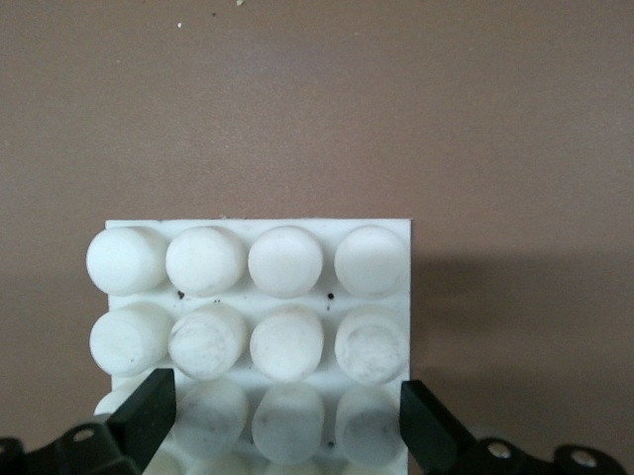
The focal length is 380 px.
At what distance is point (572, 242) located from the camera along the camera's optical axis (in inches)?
5.97

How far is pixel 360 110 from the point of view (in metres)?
0.157

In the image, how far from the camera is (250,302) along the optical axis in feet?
0.493

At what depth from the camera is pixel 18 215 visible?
0.172m

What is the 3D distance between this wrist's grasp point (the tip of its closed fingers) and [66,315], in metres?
0.106

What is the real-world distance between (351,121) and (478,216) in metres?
0.065

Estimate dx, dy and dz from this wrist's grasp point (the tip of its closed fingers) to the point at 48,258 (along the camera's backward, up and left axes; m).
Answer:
(-0.007, 0.051, 0.112)

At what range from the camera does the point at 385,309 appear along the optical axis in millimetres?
143

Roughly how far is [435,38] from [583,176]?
0.265 feet

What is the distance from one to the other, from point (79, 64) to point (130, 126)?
0.036m

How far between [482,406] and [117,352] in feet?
0.476

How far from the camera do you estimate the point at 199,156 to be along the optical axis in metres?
0.163

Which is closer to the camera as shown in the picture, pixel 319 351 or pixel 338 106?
pixel 319 351

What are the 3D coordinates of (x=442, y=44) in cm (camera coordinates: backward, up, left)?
(-15.3, 7.9, -4.9)

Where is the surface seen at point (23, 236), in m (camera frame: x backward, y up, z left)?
(-0.172, 0.001, 0.134)

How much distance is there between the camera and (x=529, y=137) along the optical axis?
0.152m

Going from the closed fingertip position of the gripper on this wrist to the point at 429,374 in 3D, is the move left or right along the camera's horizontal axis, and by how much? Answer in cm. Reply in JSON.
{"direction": "right", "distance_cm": 5.6}

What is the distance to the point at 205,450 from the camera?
0.458ft

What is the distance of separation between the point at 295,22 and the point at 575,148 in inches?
4.87

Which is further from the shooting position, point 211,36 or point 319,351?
point 211,36

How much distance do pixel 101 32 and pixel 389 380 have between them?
0.611 ft

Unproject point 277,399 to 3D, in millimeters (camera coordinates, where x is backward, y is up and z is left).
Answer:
(-141, -59, 15)

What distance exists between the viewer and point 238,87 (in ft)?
0.527

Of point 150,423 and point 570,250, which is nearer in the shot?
point 150,423

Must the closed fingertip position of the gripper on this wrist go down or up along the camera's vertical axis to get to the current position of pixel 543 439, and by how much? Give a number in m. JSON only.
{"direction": "down", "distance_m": 0.023}
